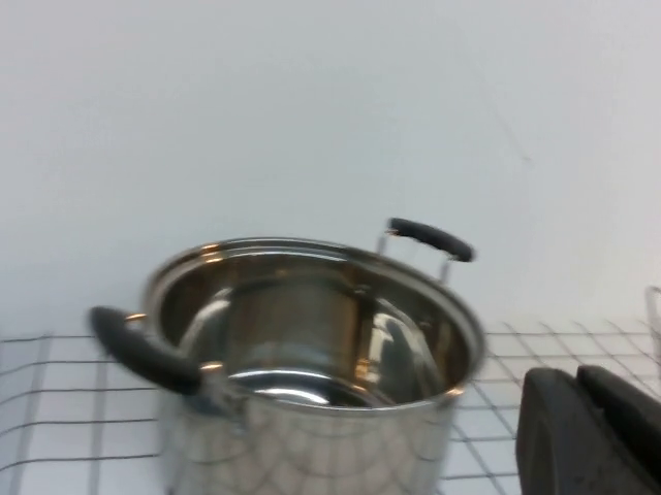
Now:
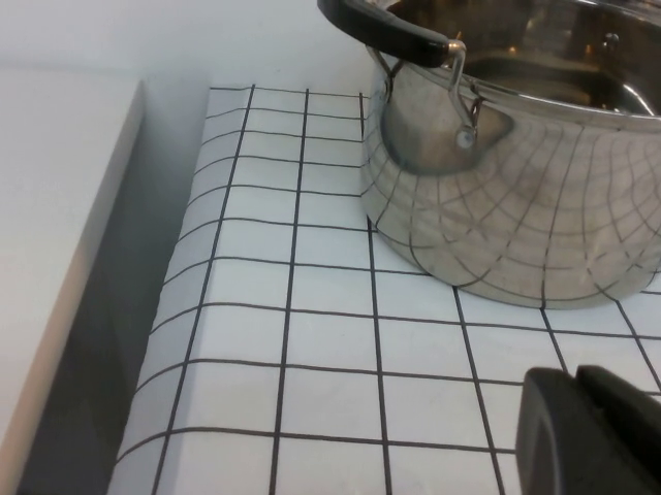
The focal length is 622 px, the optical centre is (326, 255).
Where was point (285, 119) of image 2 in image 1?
[83, 370]
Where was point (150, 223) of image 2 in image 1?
out of view
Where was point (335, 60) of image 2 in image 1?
[134, 303]
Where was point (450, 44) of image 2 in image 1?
[206, 368]
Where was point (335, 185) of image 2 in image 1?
[134, 445]
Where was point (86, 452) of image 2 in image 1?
out of view
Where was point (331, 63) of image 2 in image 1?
[130, 306]
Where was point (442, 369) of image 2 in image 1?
out of view
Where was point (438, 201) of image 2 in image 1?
[224, 478]
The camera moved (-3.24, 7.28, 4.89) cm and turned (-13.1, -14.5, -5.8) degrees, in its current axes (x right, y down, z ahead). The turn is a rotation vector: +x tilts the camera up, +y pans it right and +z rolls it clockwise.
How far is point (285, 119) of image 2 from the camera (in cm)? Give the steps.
In image 1: (83, 370)
Lens distortion: small
Corrected for the turn = (83, 370) rotated by (13.1, 14.5, 5.8) degrees = (251, 208)
Disparity in y = 208 - 119 = 89 px
Pixels from centre = 208 - 255 = -47 px
Depth = (focal length * move down - pixels from centre * move ahead) / disparity = (622 * 7.28 - (-47) * 4.89) / 89 = (4528.16 - (-229.83)) / 89 = 4757.99 / 89 = 53.5 cm
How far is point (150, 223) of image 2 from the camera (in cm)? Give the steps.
In image 1: out of view, so can't triangulate
Depth by eye: about 67.6 cm
